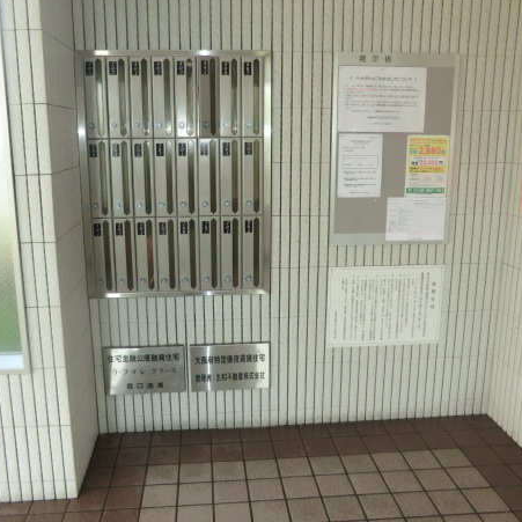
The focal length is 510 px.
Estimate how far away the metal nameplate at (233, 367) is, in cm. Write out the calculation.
Edge pixels: (189, 369), (270, 365)
Actual size ~ 41.0 cm
Apparent size = sqrt((270 - 189)**2 + (369 - 365)**2) = 81 px
Depth = focal length * actual size / apparent size = 510 * 41.0 / 81 = 258.1 cm
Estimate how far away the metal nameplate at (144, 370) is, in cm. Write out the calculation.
Edge pixels: (103, 371), (186, 368)
Actual size ~ 41.4 cm
Apparent size = sqrt((186 - 103)**2 + (371 - 368)**2) = 83 px
Depth = focal length * actual size / apparent size = 510 * 41.4 / 83 = 254.4 cm
